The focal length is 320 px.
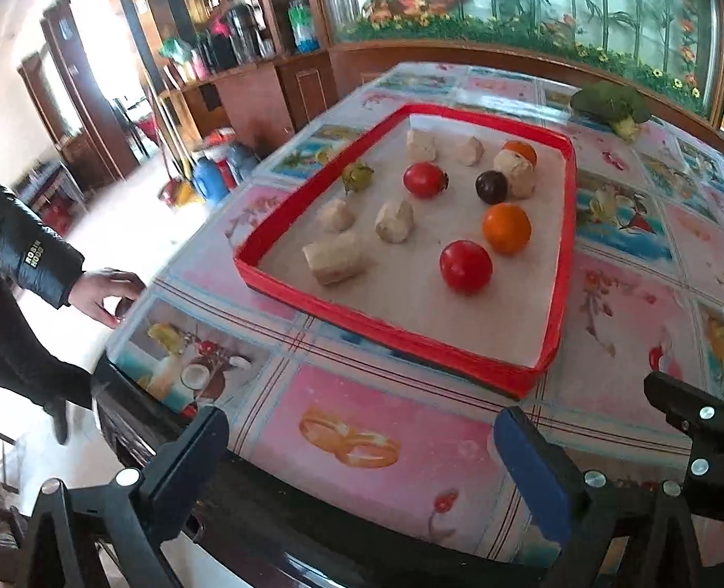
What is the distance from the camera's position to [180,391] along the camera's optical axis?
0.573 ft

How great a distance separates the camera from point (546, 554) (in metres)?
0.092

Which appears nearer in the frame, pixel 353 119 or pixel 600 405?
pixel 600 405

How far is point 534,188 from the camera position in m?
0.249

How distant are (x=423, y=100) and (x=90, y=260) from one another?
2.467 metres

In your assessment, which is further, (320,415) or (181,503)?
(320,415)

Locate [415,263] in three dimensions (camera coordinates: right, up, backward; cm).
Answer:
(3.5, 2.0, -21.0)

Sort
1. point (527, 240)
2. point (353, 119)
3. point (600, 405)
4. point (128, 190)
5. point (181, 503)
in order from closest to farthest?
point (181, 503) < point (600, 405) < point (527, 240) < point (353, 119) < point (128, 190)

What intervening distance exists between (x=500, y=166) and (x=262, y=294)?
0.208 meters

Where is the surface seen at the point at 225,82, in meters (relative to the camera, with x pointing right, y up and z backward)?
(-0.663, 1.057, -1.233)

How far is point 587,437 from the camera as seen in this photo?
0.409ft

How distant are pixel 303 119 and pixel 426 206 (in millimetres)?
1401

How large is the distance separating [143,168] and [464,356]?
12.162 feet

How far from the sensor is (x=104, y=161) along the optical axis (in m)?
2.446

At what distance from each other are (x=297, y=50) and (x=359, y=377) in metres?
1.541

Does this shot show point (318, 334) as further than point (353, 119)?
No

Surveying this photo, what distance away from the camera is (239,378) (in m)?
0.176

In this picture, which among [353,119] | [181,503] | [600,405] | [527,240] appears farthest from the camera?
[353,119]

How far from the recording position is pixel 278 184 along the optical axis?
29.6 cm

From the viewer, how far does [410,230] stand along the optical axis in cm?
23.1

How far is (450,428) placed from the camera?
0.469 ft

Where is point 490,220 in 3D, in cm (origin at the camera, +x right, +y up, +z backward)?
(8.7, 5.1, -20.1)

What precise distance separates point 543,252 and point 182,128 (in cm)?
219.5
